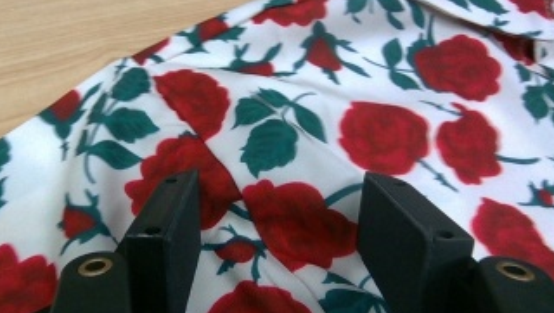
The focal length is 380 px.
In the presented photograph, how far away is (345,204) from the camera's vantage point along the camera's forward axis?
0.10 meters

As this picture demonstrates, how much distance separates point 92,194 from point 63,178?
0.01 m

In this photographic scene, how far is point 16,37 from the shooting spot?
0.450ft

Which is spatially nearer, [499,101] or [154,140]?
[154,140]

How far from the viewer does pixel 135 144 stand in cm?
10.2

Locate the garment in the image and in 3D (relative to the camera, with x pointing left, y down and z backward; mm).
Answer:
(395, 135), at (-42, -7, -140)

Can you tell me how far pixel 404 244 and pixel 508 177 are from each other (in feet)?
0.28

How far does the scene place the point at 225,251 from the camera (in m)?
0.09

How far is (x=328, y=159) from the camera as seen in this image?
10.5 centimetres

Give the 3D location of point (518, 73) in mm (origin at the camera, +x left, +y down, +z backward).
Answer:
(-101, -35, -168)

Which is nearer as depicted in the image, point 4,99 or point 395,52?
point 4,99

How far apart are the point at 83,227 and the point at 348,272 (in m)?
0.07

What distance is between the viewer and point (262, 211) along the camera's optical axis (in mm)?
96

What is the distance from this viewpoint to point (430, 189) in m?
0.13

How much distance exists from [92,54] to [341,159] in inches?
4.03

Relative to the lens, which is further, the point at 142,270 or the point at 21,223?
the point at 21,223

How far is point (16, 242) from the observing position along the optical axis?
0.318 feet

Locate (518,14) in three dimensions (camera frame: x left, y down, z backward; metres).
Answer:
(-0.105, -0.062, -0.176)
